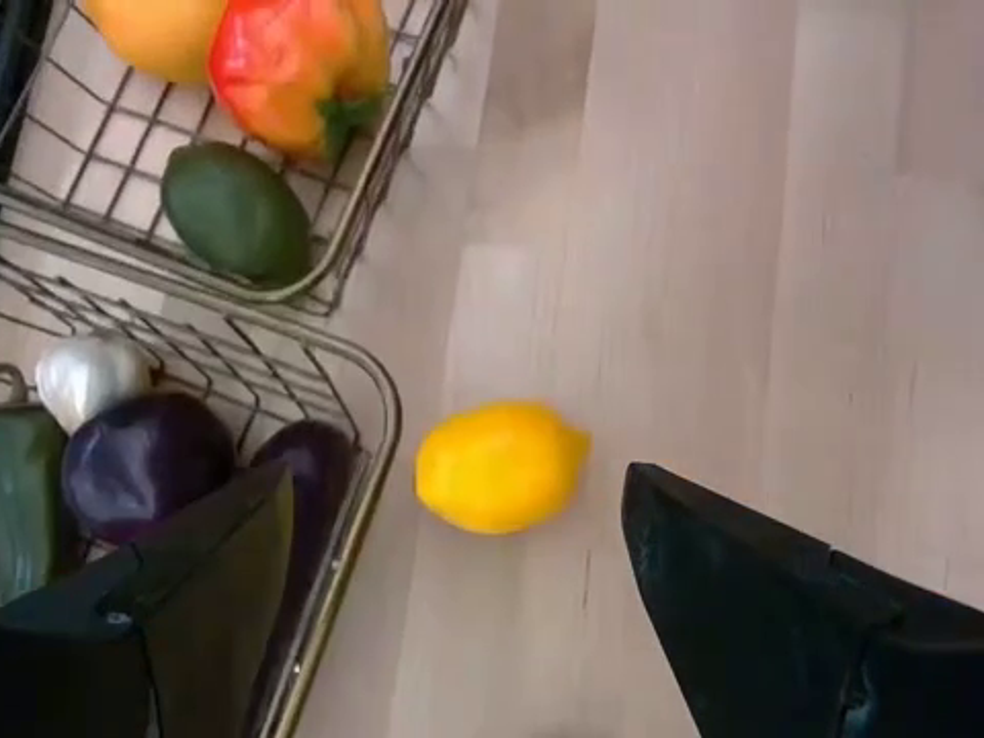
If a level laser beam moves downward across the image from its top, which of the red pepper at (x=300, y=50) or the yellow lemon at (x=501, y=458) does it cross first? Answer: the red pepper
Which one, the yellow lemon or the red pepper at (x=300, y=50), is not the leftmost of the two? Answer: the yellow lemon
Turned a quarter turn counterclockwise, would the yellow lemon sit above the red pepper at (x=300, y=50) in the picture? Answer: yes
If this picture were projected onto a screen, which side would the dark green pepper at (x=25, y=523) be on for the audience in front: left or right? Answer: left
